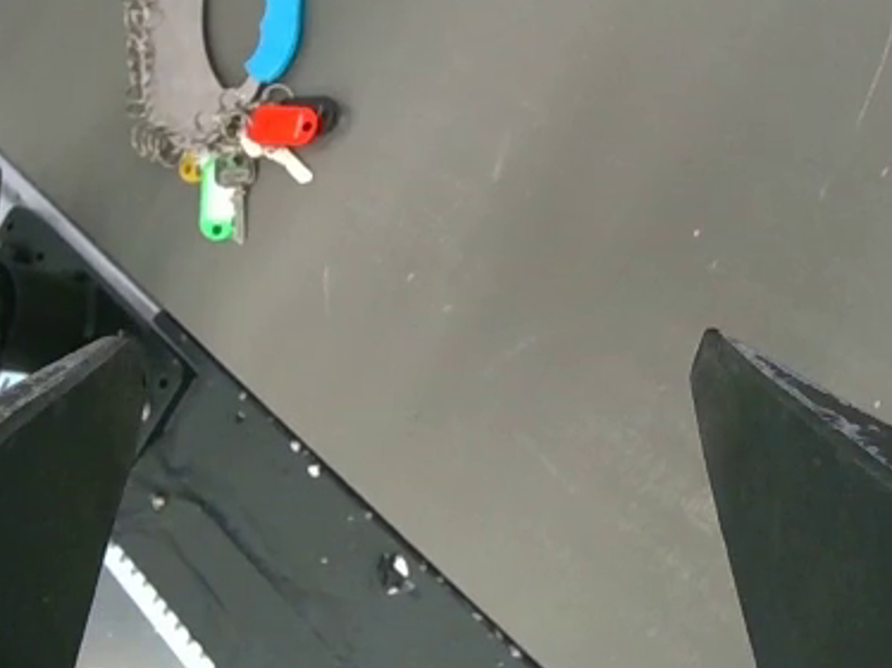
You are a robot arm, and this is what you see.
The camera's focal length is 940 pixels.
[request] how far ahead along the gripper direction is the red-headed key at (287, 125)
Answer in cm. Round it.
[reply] 29
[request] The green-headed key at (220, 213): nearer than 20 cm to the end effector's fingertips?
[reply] nope
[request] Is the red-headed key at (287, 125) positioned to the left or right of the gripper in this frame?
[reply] left
